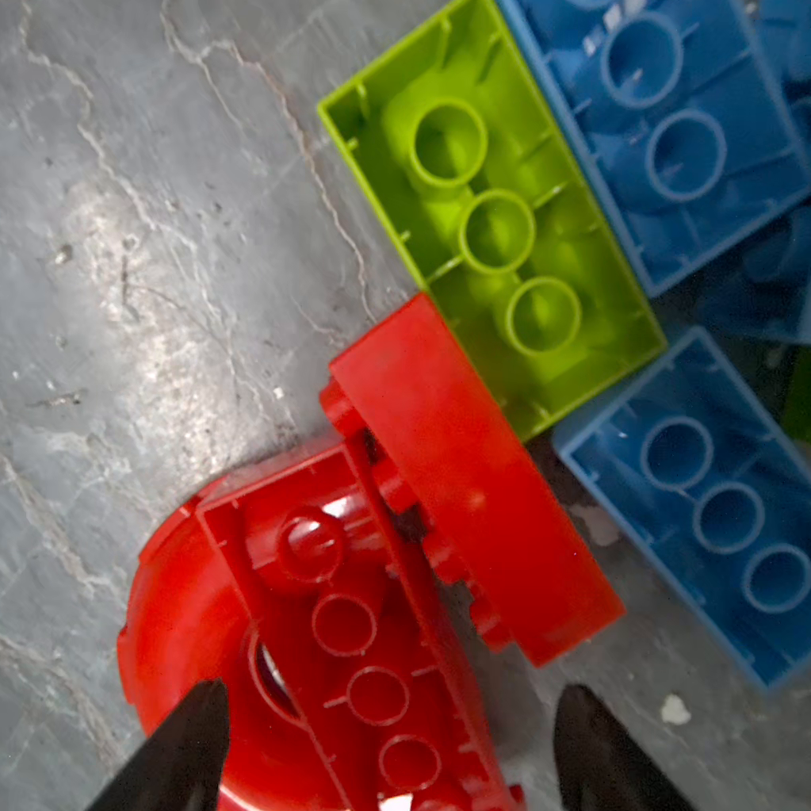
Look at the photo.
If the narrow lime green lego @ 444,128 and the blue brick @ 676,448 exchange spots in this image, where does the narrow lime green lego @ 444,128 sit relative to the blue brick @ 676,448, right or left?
right
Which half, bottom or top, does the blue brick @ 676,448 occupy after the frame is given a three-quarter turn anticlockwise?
bottom
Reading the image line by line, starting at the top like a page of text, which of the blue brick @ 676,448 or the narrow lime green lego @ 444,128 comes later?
the blue brick
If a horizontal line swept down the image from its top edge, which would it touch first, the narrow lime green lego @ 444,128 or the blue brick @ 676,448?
the narrow lime green lego
